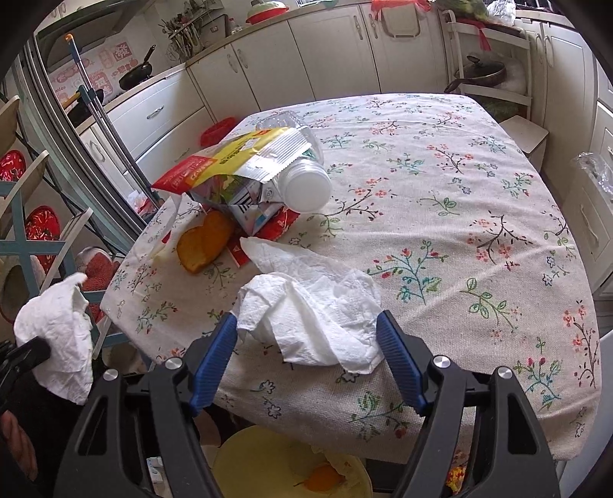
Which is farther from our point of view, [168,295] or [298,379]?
[168,295]

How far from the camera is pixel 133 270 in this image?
0.232 metres

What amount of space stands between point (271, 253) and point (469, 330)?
5.29 inches

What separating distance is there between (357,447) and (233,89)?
1.632 metres

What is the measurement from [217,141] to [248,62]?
53.4 centimetres

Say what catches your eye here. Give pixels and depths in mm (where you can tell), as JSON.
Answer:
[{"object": "frying pan", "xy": [136, 71]}, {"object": "floral-clothed table", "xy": [441, 215], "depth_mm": 157}]

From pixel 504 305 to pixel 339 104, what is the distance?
16.59 inches

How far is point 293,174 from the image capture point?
0.536 ft

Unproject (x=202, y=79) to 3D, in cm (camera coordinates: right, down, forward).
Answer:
(-67.5, -115.6, 109.7)

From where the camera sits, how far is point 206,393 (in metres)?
0.070

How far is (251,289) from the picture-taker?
0.417 ft

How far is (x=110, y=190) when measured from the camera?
0.471 m

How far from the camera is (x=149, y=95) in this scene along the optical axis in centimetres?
86.7

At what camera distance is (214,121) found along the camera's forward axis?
137.4 cm

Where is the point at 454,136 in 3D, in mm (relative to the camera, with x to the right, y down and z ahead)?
(182, -149, 221)

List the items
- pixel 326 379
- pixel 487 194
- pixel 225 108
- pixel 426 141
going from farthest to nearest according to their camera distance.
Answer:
pixel 225 108, pixel 426 141, pixel 487 194, pixel 326 379

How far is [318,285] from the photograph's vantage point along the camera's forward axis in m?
0.140

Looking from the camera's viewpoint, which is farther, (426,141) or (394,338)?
(426,141)
